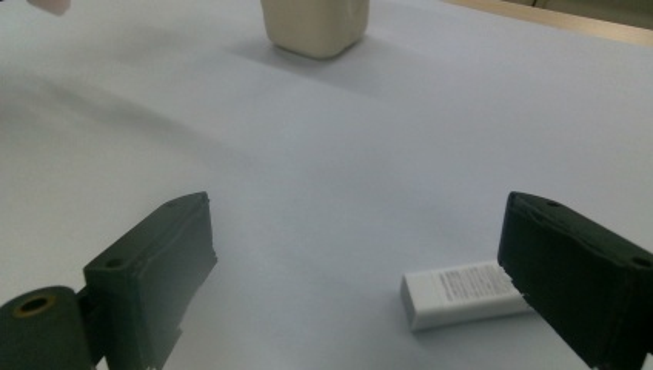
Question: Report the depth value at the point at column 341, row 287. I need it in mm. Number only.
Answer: 163

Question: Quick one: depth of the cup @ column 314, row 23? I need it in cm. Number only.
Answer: 27.3

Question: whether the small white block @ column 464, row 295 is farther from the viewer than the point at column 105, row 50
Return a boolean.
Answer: false

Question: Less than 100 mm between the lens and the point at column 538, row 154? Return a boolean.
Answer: false

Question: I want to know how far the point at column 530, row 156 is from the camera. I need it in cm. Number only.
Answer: 21.9

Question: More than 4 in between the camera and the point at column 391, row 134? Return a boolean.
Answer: true

